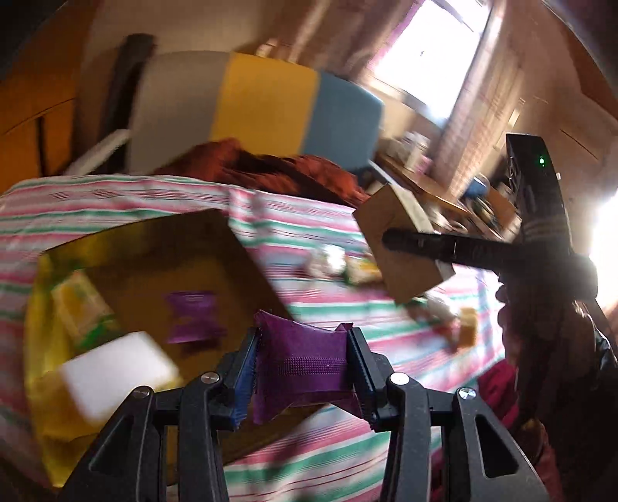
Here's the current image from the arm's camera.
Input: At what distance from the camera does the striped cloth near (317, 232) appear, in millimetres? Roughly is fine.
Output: 444
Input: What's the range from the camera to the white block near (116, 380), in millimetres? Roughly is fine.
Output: 138
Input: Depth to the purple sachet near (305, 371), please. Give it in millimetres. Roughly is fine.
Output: 92
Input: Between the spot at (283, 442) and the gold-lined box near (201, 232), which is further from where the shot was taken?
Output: gold-lined box near (201, 232)
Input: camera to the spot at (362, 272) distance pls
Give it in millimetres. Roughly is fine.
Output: 372
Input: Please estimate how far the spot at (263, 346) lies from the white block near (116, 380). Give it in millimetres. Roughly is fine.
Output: 156
